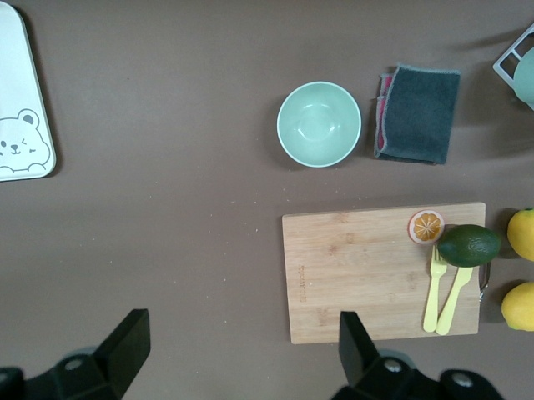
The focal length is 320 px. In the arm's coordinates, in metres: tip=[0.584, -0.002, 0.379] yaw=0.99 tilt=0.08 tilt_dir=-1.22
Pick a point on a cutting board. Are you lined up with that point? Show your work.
Cutting board: pixel (356, 262)
Spot straight below the gripper: (271, 196)
Error right in the image ~ 0.142 m
Error up in the image ~ -0.111 m
Image right, in the arm's axes = (cos(yaw), sin(yaw)) = (cos(0.99), sin(0.99)) = (0.549, 0.836)
Image up, in the arm's axes = (-sin(yaw), cos(yaw)) = (-0.836, 0.549)
Move = error right * image right + error up * image up = 0.142 * (0.549, 0.836) + (-0.111) * (-0.836, 0.549) = (0.171, 0.058) m
New position = tip + move = (0.584, -0.002) + (0.171, 0.058) = (0.755, 0.056) m
Distance to move = sqrt(0.171**2 + 0.058**2) = 0.181 m
Lined up (within 0.02 m)? 0.181 >= 0.02, so no
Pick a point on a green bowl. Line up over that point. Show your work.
Green bowl: pixel (319, 118)
Spot straight below the gripper: (271, 196)
Error right in the image ~ 0.077 m
Error up in the image ~ 0.123 m
Image right, in the arm's axes = (cos(yaw), sin(yaw)) = (cos(0.99), sin(0.99)) = (0.549, 0.836)
Image up, in the arm's axes = (-sin(yaw), cos(yaw)) = (-0.836, 0.549)
Move = error right * image right + error up * image up = 0.077 * (0.549, 0.836) + 0.123 * (-0.836, 0.549) = (-0.061, 0.132) m
New position = tip + move = (0.584, -0.002) + (-0.061, 0.132) = (0.523, 0.130) m
Distance to move = sqrt((-0.061)**2 + 0.132**2) = 0.145 m
Lined up to begin with (within 0.02 m)? 0.145 >= 0.02, so no
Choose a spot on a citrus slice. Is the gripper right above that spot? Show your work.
Citrus slice: pixel (427, 224)
Spot straight below the gripper: (271, 196)
Error right in the image ~ 0.252 m
Error up in the image ~ -0.045 m
Image right, in the arm's axes = (cos(yaw), sin(yaw)) = (cos(0.99), sin(0.99)) = (0.549, 0.836)
Image up, in the arm's axes = (-sin(yaw), cos(yaw)) = (-0.836, 0.549)
Move = error right * image right + error up * image up = 0.252 * (0.549, 0.836) + (-0.045) * (-0.836, 0.549) = (0.176, 0.186) m
New position = tip + move = (0.584, -0.002) + (0.176, 0.186) = (0.760, 0.184) m
Distance to move = sqrt(0.176**2 + 0.186**2) = 0.256 m
Lined up (within 0.02 m)? 0.256 >= 0.02, so no
